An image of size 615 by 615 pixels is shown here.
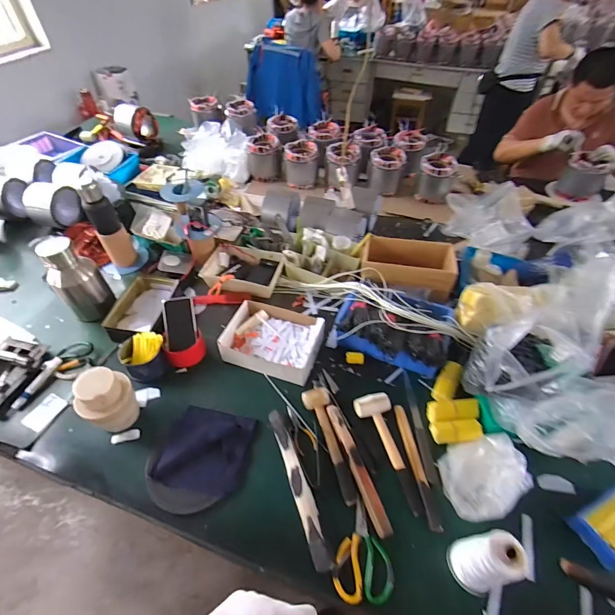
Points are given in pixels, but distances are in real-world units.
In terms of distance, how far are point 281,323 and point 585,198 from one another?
5.149 ft

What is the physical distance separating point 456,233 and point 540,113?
1.158 metres

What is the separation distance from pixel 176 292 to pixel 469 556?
0.976 m

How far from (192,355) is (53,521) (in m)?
1.070

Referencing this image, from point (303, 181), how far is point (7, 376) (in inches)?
49.47

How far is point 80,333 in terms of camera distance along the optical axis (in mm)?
1017

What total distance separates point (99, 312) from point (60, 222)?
52.0 centimetres

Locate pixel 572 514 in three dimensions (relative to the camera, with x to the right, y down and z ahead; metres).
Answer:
(0.566, 0.442, 0.724)

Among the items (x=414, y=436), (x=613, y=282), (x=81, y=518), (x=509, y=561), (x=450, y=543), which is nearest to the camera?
(x=509, y=561)

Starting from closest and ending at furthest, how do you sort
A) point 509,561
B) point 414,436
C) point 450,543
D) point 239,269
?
point 509,561, point 450,543, point 414,436, point 239,269

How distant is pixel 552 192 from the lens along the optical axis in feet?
5.238

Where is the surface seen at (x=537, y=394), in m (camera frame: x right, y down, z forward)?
(0.483, 0.182, 0.712)

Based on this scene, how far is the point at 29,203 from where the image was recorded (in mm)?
1281

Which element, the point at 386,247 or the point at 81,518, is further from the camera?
the point at 81,518

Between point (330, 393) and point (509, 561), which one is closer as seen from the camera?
point (509, 561)

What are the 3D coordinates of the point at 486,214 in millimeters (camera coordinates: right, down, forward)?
(666, -347, 1263)

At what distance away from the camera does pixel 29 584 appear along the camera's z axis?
1225mm

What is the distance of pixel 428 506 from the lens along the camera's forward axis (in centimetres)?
70.2

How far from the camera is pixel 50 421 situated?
2.724 ft

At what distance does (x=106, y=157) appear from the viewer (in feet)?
5.197

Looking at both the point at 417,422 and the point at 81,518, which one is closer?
the point at 417,422

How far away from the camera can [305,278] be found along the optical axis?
114.0cm

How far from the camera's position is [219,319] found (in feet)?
3.683
